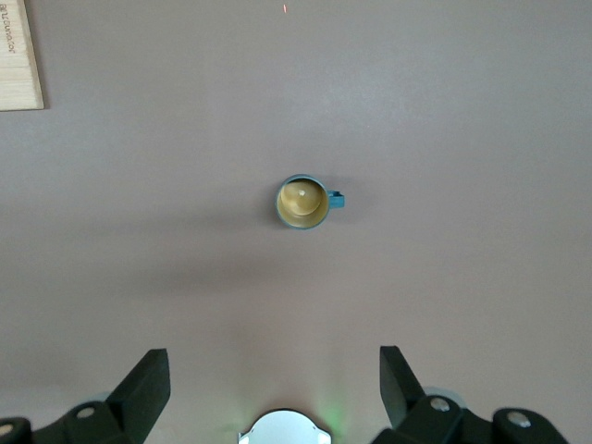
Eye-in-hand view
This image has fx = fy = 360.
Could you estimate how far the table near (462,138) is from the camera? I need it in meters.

0.61m

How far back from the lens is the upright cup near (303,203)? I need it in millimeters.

627mm

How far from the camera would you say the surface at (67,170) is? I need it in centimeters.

63cm

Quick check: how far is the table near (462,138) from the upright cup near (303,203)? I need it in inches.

12in

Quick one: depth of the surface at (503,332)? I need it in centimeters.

68cm

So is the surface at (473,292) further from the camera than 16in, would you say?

Yes

